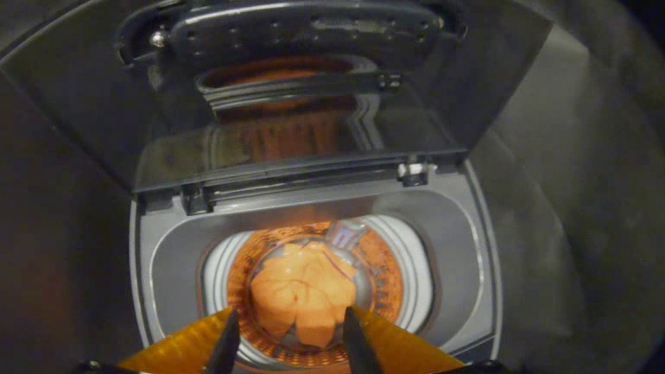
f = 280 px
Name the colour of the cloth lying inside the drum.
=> orange
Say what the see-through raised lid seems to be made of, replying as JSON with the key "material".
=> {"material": "plastic"}
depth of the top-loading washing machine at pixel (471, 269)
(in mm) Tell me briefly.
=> Maybe 243 mm.
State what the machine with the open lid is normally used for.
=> washing clothes
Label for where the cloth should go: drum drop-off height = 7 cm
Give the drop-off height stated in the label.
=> The drop-off height is 7 cm.
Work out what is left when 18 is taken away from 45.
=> 27
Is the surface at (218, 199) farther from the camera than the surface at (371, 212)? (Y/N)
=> N
